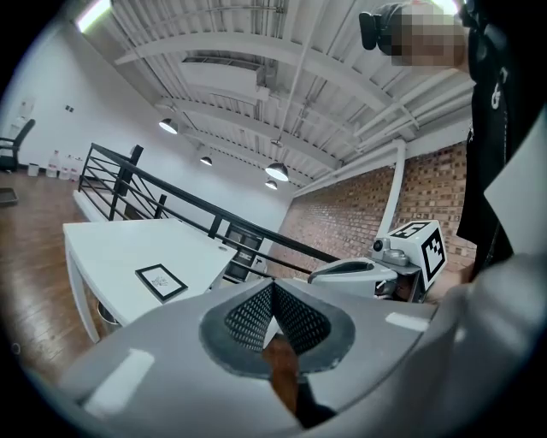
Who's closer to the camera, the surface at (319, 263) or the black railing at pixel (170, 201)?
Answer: The surface at (319, 263)
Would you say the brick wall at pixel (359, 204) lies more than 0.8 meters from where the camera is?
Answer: Yes
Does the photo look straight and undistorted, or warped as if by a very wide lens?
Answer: Warped, like a fisheye lens
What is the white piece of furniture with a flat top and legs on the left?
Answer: A table
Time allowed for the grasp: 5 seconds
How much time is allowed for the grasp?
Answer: 5 seconds
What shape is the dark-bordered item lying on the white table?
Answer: It is a flat rectangle.
